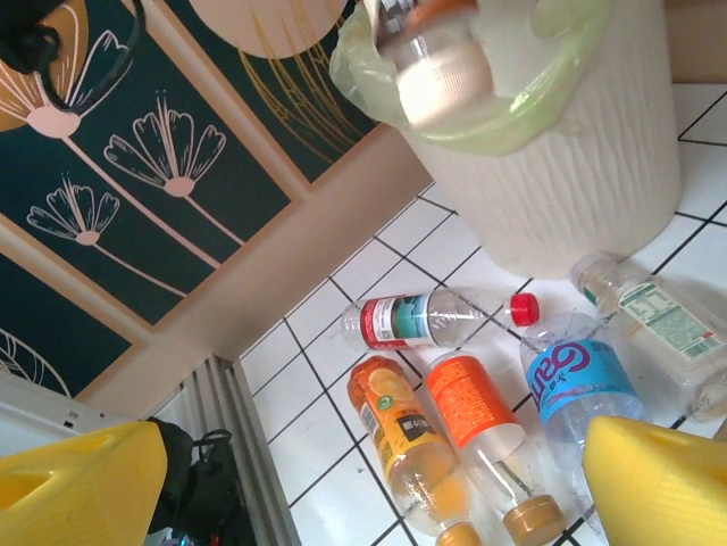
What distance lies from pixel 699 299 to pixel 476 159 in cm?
22.4

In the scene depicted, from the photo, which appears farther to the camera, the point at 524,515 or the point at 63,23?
the point at 63,23

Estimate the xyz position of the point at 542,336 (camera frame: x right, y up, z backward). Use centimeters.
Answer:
(15.3, -5.0, -38.2)

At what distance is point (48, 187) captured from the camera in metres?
0.604

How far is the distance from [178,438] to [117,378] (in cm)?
33.6

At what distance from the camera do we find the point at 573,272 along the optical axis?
1.392ft

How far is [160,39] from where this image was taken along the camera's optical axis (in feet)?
1.967

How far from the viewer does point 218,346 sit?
0.791m

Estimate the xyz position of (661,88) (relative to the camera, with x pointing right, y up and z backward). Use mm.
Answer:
(247, 157, -368)

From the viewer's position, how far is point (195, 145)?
0.663 meters

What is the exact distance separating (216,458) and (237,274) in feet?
1.000

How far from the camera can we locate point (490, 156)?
372 millimetres

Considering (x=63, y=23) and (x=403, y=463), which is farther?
(x=63, y=23)

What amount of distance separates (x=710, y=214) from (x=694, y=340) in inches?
7.58

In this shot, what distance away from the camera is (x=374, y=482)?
43.9 centimetres

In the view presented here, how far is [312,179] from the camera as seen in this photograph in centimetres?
75.5

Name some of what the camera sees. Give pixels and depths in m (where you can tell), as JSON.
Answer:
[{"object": "red-labelled clear bottle", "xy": [437, 320]}, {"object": "blue-labelled bottle", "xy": [579, 377], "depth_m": 0.318}, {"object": "orange-labelled bottle", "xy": [477, 415], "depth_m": 0.357}, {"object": "orange juice bottle", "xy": [403, 437], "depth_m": 0.380}]
